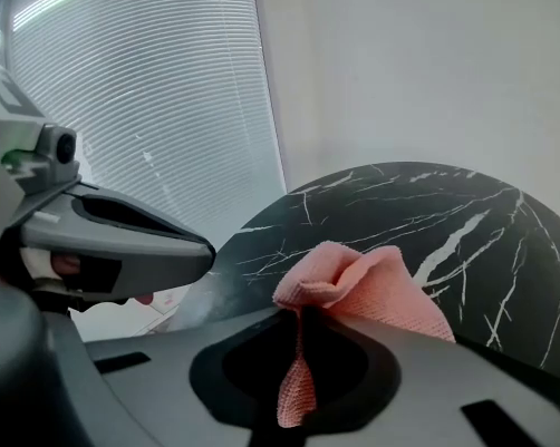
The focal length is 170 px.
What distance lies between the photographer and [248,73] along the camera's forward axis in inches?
25.76

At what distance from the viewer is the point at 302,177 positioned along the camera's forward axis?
43.42 inches

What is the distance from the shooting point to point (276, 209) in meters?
0.269

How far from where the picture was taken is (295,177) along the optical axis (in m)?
1.077

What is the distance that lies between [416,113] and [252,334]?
2.767ft

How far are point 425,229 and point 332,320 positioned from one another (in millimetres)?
190

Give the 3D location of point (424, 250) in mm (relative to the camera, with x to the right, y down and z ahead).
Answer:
(163, 31, 149)

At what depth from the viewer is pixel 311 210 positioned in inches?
9.80

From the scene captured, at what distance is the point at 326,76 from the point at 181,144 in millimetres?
793

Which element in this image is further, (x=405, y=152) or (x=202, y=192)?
(x=202, y=192)

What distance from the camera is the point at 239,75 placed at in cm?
64.1

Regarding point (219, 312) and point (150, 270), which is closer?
point (150, 270)

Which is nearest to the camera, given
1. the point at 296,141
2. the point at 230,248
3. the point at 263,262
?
the point at 263,262

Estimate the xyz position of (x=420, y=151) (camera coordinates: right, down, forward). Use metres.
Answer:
(0.586, -0.317, 0.536)

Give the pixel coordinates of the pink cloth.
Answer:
(367, 287)

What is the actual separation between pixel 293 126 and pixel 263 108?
7.92 inches

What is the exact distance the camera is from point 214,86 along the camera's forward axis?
617 mm

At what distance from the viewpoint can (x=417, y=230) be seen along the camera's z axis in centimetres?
17.3
